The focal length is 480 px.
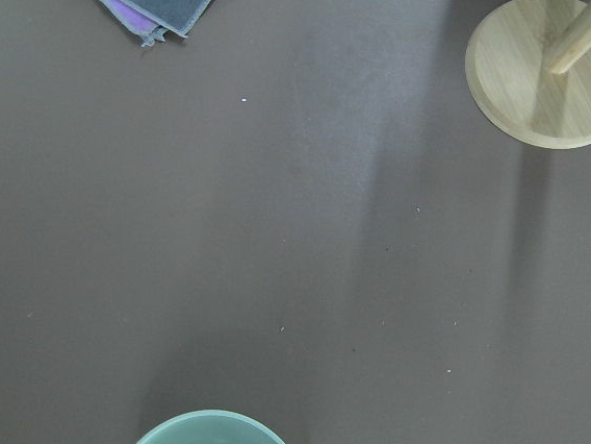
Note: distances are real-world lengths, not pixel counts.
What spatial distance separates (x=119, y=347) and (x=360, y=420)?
19.7cm

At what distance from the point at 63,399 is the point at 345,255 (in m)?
0.249

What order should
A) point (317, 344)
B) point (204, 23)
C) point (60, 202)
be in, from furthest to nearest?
point (204, 23)
point (60, 202)
point (317, 344)

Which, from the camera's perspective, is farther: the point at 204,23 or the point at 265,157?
the point at 204,23

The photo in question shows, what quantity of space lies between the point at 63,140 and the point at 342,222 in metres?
0.257

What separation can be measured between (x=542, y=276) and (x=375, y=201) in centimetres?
14.8

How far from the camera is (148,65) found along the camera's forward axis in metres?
0.441

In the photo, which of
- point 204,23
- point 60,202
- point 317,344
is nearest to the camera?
point 317,344

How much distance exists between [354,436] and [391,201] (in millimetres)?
188

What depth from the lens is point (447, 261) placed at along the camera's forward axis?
0.398 meters

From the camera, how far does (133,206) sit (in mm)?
408

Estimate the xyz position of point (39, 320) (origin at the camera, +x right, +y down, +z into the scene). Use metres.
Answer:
(-0.207, 0.079, 0.385)

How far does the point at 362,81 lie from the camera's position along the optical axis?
1.436 feet

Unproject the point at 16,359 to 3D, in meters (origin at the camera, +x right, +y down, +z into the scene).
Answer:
(-0.222, 0.109, 0.378)

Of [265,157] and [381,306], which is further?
[265,157]

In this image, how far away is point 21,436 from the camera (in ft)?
1.194

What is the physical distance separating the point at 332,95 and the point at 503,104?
14.9 centimetres

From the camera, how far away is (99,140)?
1.388ft

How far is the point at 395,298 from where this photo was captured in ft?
1.283

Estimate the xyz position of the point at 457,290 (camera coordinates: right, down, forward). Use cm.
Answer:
(13.1, 5.5, 39.3)

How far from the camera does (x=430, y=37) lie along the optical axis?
449mm

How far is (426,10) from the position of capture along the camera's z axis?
1.496ft

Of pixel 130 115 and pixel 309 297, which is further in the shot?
pixel 130 115
